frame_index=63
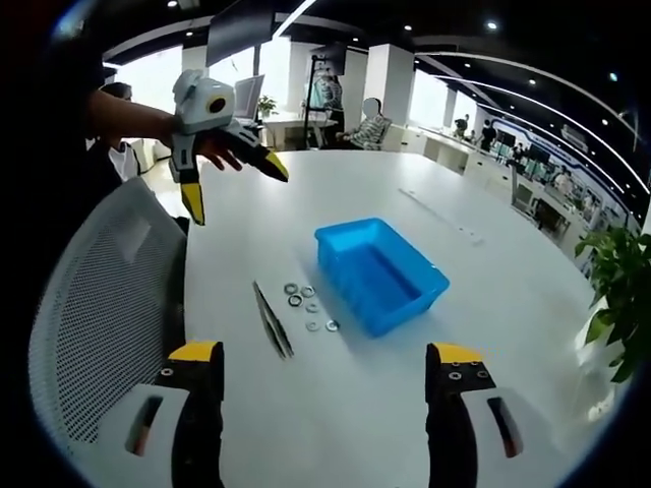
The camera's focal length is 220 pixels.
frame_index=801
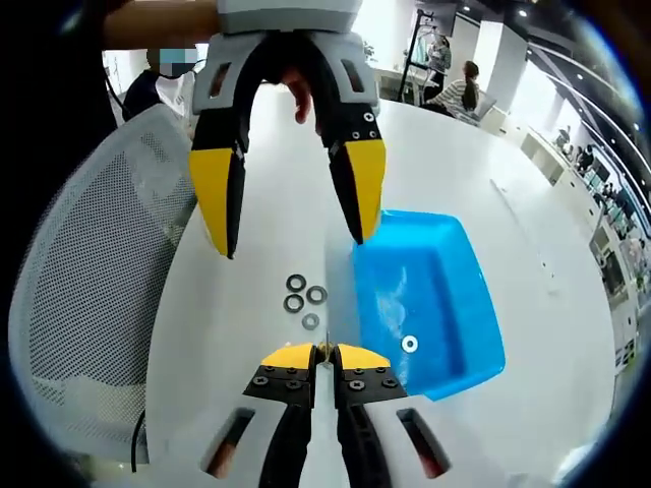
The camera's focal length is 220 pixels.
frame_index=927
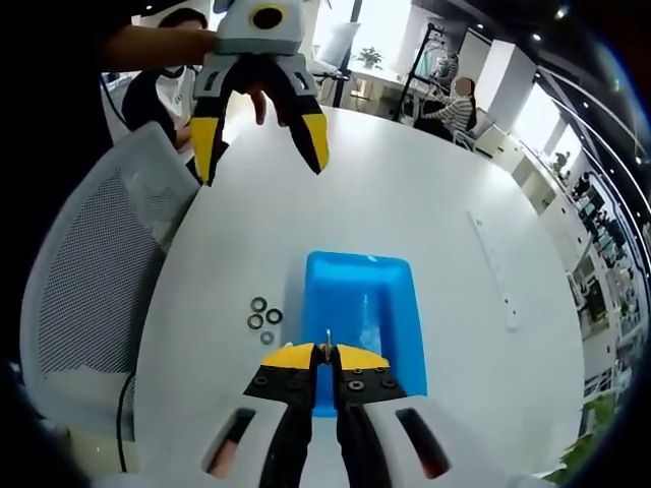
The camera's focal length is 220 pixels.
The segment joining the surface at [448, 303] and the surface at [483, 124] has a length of 214.3 cm.
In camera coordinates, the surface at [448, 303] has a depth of 28.5 cm.
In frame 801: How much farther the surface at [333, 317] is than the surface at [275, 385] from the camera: 12.4 cm.
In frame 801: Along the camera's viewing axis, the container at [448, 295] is 20.3 cm out.
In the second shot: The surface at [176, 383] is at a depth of 13.3 cm.
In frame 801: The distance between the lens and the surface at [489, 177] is 38.7 cm.
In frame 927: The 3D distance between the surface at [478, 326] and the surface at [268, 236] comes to 36.0 cm.
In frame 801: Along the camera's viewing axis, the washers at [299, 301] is 19.6 cm out.
